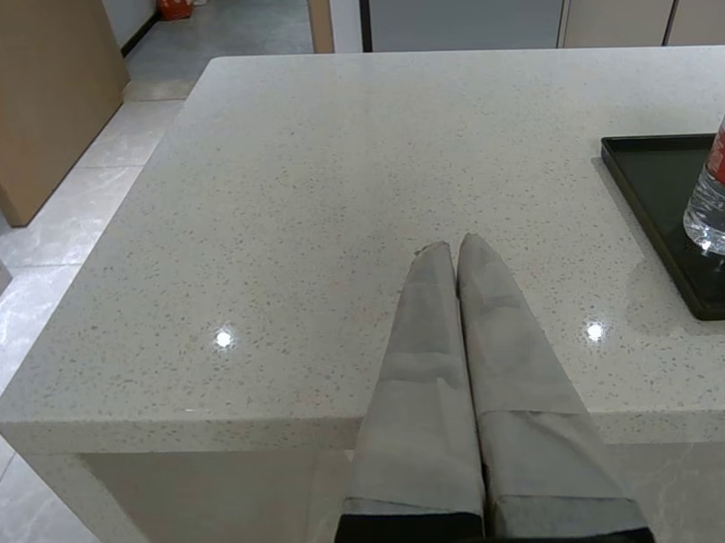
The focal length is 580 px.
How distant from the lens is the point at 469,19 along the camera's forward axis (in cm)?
187.0

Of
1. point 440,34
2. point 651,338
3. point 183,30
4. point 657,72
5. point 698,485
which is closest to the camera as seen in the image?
point 651,338

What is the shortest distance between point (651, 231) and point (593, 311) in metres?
0.11

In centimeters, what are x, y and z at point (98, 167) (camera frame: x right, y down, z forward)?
(-101.9, -40.2, 232.4)

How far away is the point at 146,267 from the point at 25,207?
1.83m

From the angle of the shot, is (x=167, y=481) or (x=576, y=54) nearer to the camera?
(x=167, y=481)

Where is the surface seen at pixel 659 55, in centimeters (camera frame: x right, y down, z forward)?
(40.1, -29.1, 75.5)

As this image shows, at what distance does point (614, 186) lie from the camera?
536mm

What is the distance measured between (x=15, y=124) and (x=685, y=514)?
2240 millimetres

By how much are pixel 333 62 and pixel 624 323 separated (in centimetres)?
55.9

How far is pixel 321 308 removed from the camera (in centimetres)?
43.2

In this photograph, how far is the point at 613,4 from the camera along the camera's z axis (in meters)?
1.83

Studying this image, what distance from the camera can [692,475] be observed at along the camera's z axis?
44.77 inches

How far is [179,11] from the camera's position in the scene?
12.172 feet

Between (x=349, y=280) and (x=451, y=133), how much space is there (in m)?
0.26

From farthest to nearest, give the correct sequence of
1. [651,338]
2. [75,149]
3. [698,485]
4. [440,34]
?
[75,149]
[440,34]
[698,485]
[651,338]

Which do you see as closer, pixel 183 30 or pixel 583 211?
pixel 583 211

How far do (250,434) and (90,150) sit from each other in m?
2.37

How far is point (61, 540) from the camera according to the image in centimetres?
116.8

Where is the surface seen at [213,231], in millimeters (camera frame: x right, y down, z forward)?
(-127, -34, 510)

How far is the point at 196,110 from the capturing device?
0.69 meters

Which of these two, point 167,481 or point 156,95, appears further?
point 156,95

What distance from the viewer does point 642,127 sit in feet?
2.00
